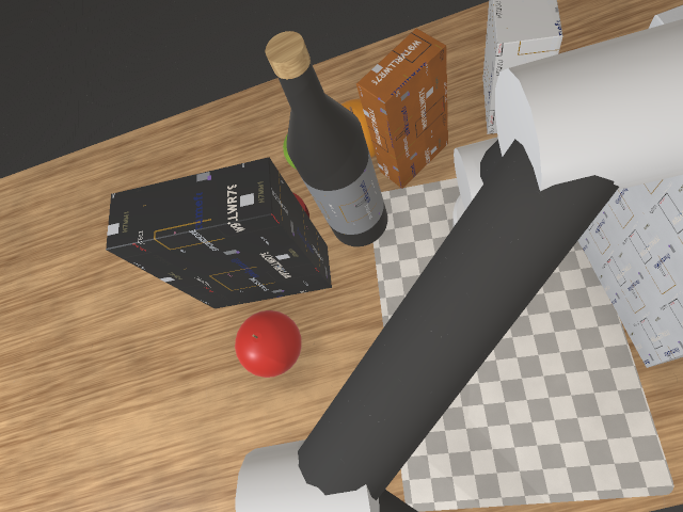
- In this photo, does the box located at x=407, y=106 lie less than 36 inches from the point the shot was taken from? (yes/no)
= yes
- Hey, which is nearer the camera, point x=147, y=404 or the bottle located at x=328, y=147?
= bottle located at x=328, y=147
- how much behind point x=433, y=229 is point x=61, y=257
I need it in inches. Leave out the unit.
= 4.6
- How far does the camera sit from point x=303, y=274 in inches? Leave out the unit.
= 21.1
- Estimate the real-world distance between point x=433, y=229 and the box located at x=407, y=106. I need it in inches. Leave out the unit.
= 6.5
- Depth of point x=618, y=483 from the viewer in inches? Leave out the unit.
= 17.8
